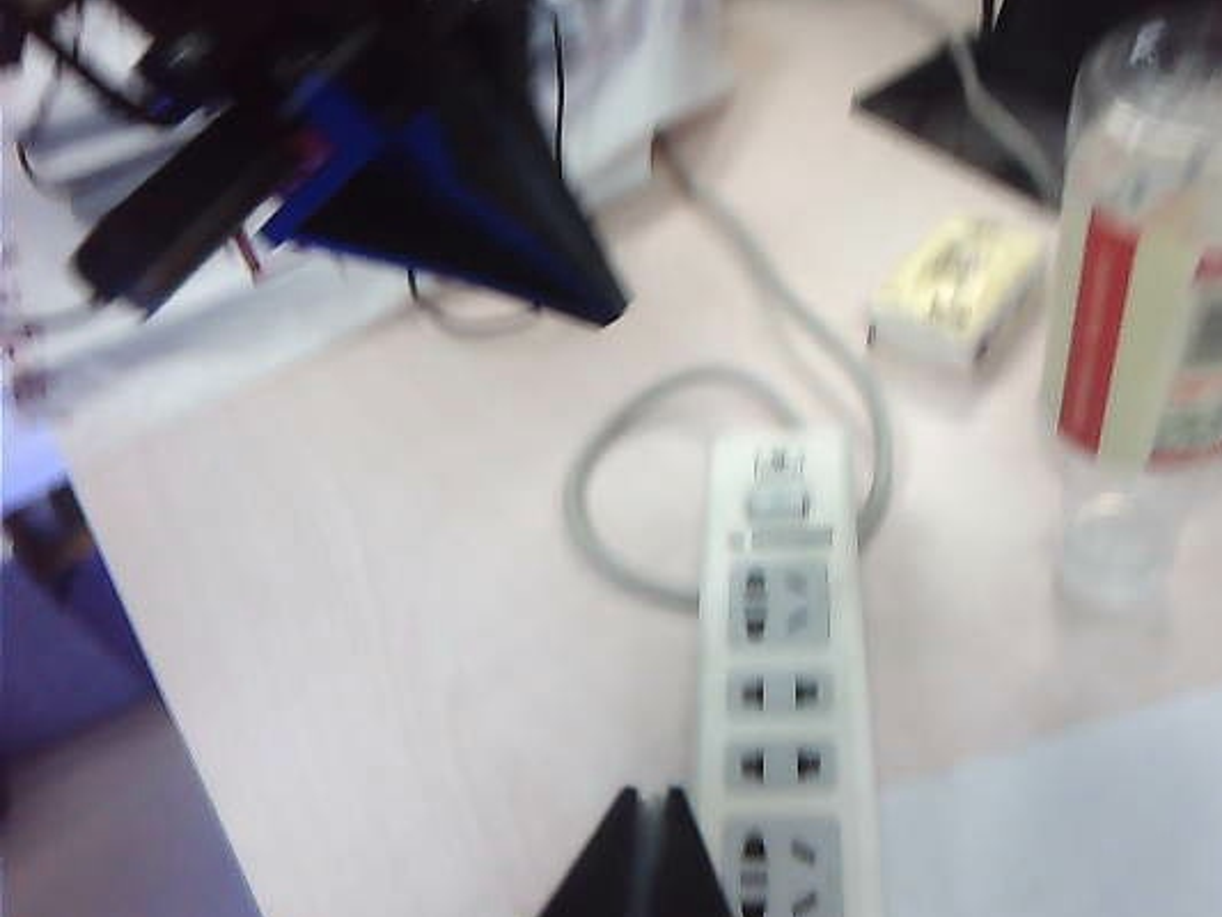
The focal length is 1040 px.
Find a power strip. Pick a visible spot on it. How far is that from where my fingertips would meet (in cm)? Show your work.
Where the fingertips would meet: at (649, 801), depth ~ 9.6 cm
Power strip: at (787, 776), depth ~ 31.8 cm
Forward = object depth - fingertip depth = 31.8 - 9.6 = 22.2 cm
Right of the fingertips ~ 2.1 cm
Down from the fingertips ~ 7.9 cm
Total distance = sqrt(forward**2 + right**2 + down**2) = sqrt(22.2**2 + 2.1**2 + 7.9**2) = 23.7 cm
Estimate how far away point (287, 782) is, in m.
0.38
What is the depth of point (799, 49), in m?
0.68
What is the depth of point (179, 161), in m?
0.20
